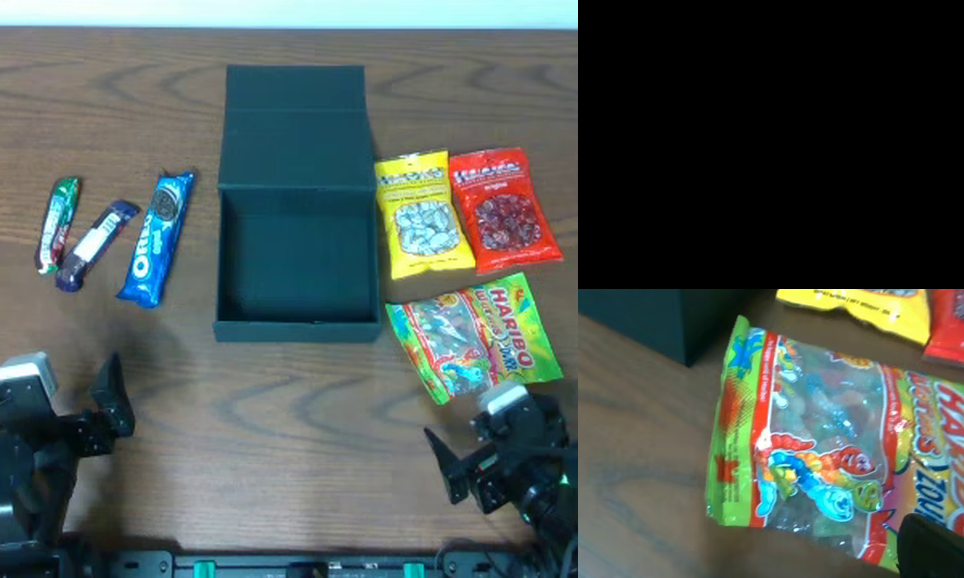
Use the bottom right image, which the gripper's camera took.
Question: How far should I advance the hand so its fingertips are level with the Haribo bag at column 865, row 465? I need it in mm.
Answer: Approximately 81 mm

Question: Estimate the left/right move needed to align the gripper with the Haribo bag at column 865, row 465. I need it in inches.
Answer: Right by 2.9 in

